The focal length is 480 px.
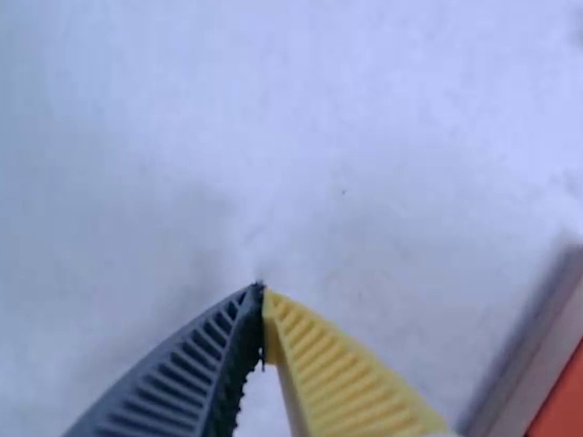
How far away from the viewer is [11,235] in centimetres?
15.7

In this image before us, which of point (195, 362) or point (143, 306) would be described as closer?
point (195, 362)

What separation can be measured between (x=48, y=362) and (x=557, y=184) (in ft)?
0.586

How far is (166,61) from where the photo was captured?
16.3cm

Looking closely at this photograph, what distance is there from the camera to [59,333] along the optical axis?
0.511 ft

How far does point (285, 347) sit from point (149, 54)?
111 millimetres

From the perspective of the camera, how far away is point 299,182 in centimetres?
16.1

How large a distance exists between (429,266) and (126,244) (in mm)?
101

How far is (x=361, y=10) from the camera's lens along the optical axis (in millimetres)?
165

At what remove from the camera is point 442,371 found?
0.158 meters

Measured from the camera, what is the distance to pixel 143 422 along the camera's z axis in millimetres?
84

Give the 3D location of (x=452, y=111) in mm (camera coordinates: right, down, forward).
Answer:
(55, -36, 164)

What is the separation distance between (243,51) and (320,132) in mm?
38

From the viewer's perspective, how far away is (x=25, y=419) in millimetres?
154

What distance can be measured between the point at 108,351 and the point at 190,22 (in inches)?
4.46

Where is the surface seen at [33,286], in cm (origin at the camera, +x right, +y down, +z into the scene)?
(-8.4, 2.2, 15.6)

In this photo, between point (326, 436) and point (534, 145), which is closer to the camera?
point (326, 436)

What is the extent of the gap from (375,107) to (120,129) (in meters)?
0.086

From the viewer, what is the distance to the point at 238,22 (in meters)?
0.164

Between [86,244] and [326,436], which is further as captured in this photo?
[86,244]

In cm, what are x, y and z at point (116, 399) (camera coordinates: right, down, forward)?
(-3.3, 3.4, 9.0)
